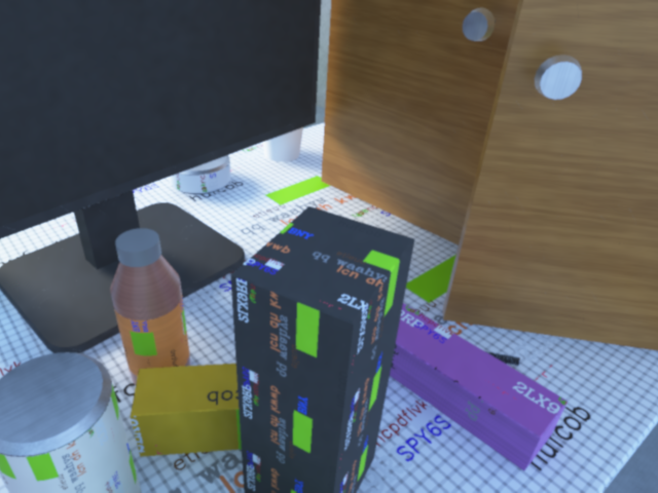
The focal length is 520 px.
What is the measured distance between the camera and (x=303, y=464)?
288 mm

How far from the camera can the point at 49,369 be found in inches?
10.73

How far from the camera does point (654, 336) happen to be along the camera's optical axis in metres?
0.482

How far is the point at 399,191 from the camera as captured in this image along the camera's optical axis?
2.092ft

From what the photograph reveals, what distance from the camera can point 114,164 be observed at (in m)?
0.476

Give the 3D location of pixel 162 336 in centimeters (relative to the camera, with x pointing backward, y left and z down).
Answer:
(-38.3, 12.5, 6.8)

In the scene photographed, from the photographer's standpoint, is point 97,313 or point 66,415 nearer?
point 66,415

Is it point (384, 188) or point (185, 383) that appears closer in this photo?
point (185, 383)

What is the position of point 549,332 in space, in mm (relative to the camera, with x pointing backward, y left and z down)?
(-495, -202, 79)

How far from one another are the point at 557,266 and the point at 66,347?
425 millimetres

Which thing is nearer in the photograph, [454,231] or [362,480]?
[362,480]

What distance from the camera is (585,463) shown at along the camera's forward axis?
0.392 m

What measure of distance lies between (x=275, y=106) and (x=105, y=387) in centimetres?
41.6

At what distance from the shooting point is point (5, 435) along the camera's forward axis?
23.8cm

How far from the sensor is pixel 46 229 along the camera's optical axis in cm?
59.3

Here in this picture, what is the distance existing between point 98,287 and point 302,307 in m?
0.351

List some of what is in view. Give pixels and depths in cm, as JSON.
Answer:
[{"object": "monitor", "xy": [62, 135], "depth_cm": 42.6}, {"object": "bottle", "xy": [148, 304], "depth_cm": 36.2}, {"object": "box", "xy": [474, 388], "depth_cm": 39.0}]

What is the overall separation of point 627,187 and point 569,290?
0.102 meters
